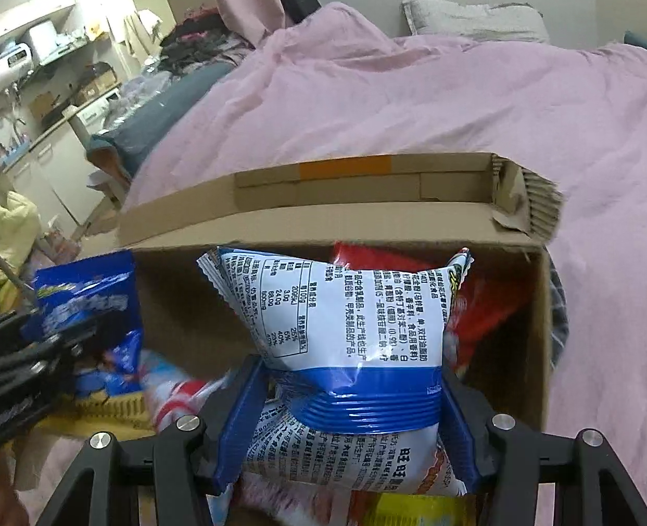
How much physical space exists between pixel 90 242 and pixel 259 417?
7.735 feet

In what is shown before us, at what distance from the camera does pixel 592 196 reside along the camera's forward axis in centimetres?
28.5

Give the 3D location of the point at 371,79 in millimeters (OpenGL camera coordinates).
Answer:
(112, 458, -700)

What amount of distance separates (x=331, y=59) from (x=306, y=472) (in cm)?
88.0

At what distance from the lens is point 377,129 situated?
0.518 meters

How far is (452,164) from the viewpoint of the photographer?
0.911ft

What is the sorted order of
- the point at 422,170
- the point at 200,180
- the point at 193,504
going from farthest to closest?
the point at 200,180, the point at 422,170, the point at 193,504

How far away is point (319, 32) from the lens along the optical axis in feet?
2.294

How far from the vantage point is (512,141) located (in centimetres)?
39.7

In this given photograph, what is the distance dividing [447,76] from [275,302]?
0.760 m

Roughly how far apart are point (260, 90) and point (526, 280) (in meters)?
0.630

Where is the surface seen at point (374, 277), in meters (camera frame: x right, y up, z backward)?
(0.016, -0.004, -0.098)

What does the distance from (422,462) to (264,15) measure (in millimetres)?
1103

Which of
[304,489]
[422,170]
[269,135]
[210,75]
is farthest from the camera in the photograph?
[210,75]

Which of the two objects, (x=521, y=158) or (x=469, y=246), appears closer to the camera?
(x=469, y=246)

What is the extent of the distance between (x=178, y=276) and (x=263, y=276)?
16.9 cm

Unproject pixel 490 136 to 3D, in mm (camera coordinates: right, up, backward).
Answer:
(253, 200, -421)

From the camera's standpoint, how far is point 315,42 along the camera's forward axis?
702mm

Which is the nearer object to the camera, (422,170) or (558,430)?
(558,430)

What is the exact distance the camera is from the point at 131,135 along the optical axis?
42.6cm

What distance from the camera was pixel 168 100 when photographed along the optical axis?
0.500 meters

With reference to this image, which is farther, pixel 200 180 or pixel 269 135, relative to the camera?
pixel 269 135

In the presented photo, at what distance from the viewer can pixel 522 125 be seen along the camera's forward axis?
1.365 ft
